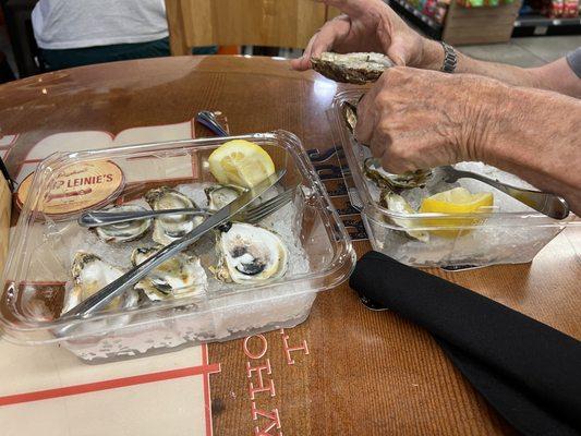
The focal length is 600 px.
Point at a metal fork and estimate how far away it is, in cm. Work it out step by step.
Position in the image: (142, 215)
Endpoints: (79, 219), (290, 200)
Apparent size = √((290 - 79)² + (219 - 200)²) = 212 px
True size ≈ 18.6 cm
Distance = focal length × true size / apparent size = 600 × 18.6 / 212 = 52.6 cm
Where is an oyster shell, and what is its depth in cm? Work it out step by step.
Position in the image: (351, 67)
Endpoints: (312, 64), (392, 65)
Apparent size = √((392 - 312)² + (65 - 64)²) = 80 px
True size ≈ 7.9 cm
Distance = focal length × true size / apparent size = 600 × 7.9 / 80 = 59.2 cm
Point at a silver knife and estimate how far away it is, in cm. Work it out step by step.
Position in the image: (169, 250)
Endpoints: (60, 332), (285, 171)
Apparent size = √((285 - 60)² + (332 - 171)²) = 277 px
True size ≈ 20.8 cm
Distance = focal length × true size / apparent size = 600 × 20.8 / 277 = 45.1 cm
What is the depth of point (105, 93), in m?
0.753
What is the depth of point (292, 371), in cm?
45.5
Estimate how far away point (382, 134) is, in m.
0.521
